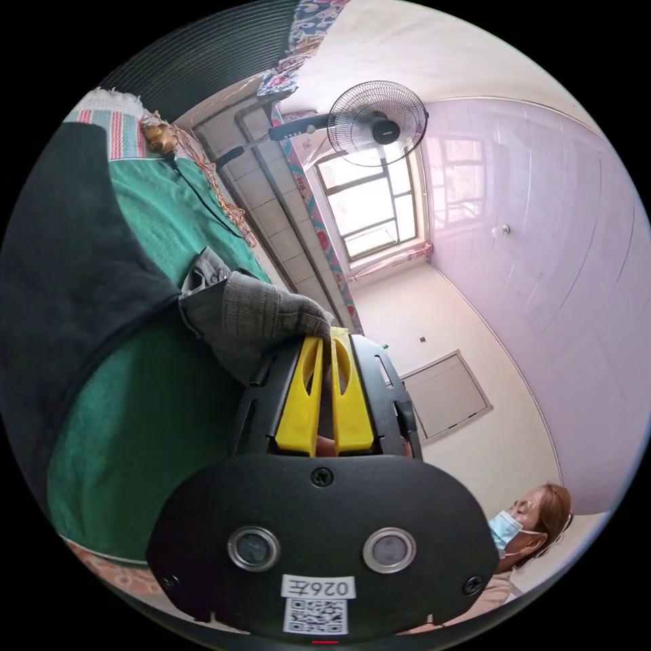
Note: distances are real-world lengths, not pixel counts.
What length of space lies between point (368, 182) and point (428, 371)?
4507 mm

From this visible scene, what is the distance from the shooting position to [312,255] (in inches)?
74.71

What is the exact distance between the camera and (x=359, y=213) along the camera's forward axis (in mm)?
4231

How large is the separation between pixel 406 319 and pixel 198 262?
16.025ft

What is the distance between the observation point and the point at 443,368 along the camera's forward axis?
3.661 metres

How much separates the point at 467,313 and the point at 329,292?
158.61 inches

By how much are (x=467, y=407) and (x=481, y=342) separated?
161.7 cm

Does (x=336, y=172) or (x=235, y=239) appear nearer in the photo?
(x=235, y=239)

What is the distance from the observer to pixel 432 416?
322.4 cm

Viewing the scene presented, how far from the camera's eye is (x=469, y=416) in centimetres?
292.1

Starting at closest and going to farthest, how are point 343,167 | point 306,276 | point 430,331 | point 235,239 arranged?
point 235,239, point 306,276, point 343,167, point 430,331

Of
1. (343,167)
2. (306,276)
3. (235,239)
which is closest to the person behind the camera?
(235,239)

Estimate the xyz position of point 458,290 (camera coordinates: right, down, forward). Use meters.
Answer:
(3.610, -1.136, 4.485)

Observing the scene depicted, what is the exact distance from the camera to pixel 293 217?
1563mm

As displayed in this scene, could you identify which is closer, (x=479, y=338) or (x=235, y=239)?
(x=235, y=239)

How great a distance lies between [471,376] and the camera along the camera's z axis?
10.931 feet

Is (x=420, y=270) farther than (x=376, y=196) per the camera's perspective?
Yes

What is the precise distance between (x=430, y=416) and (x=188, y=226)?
4.229 meters

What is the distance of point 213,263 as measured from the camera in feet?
1.528

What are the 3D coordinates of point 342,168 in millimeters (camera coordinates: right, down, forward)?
(326, -3566, 3279)

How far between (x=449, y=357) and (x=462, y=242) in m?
2.652

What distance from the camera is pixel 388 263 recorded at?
5.139 m

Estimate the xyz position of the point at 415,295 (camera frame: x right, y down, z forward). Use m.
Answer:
(2.478, -1.025, 4.993)
